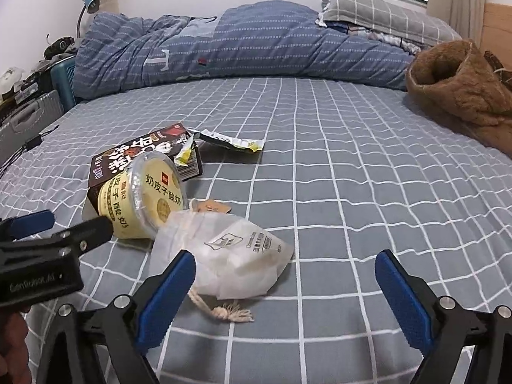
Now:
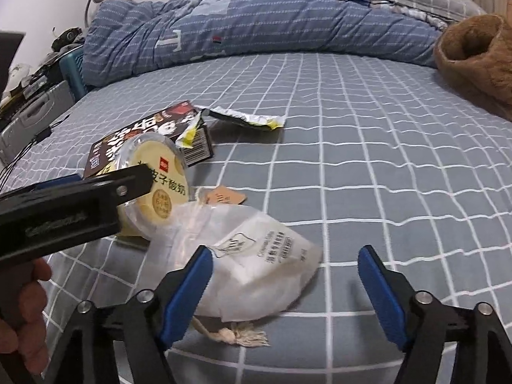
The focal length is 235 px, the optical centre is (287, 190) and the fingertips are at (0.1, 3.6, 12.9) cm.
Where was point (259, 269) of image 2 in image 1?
[248, 256]
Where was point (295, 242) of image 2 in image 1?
[273, 240]
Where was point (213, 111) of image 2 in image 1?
[203, 134]
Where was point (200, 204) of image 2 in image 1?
[193, 212]
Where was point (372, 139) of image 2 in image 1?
[339, 160]
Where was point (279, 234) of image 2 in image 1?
[260, 234]
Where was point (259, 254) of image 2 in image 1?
[247, 246]
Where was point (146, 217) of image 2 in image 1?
[152, 220]
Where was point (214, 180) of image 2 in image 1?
[203, 194]
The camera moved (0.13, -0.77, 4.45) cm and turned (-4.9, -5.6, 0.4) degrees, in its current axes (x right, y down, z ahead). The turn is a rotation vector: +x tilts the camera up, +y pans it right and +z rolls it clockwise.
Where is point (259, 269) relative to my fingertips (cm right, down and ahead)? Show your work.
In image 1: (248, 256)
Lens distortion: small
Corrected for the turn = (248, 256) rotated by (4.9, 5.6, -0.4) degrees = (272, 234)
Parallax in y = 234 − 269 = -35 px
Pixels from centre = 234 − 190 = 44 px
Depth = (focal length × move down − pixels from centre × move ahead) ÷ parallax = (235 × (-0.77) − 44 × 4.45) ÷ (-35) = (-180.95 − 195.8) ÷ (-35) = -376.75 ÷ (-35) = 10.8 cm
Right of the camera ≈ -1.3 cm
Down from the camera ≈ 3.8 cm
From the fingertips = (right, down, depth) − fingertips = (-1.3, 3.8, 10.8) − (0.1, 3.6, 12.9) = (-1.4, 0.2, -2.1) cm
Would closing now pinch that exact spot? yes
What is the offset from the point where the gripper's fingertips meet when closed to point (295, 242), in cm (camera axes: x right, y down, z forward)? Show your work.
In image 1: (273, 240)
Lens distortion: small
Corrected for the turn = (273, 240) rotated by (4.9, 5.6, -0.4) degrees = (296, 219)
Parallax in y = 219 − 242 = -23 px
Pixels from centre = 219 − 190 = 29 px
Depth = (focal length × move down − pixels from centre × move ahead) ÷ parallax = (235 × (-0.77) − 29 × 4.45) ÷ (-23) = (-180.95 − 129.05) ÷ (-23) = -310 ÷ (-23) = 13.5 cm
Right of the camera = (x − centre x) × depth ÷ focal length = (295 − 287) × 13.5 ÷ 235 = 0.5 cm
Down from the camera = (y − centre y) × depth ÷ focal length = (242 − 190) × 13.5 ÷ 235 = 3.0 cm
From the fingertips = (right, down, depth) − fingertips = (0.5, 3.0, 13.5) − (0.1, 3.6, 12.9) = (0.4, -0.6, 0.6) cm
Would closing now pinch that exact spot? maybe
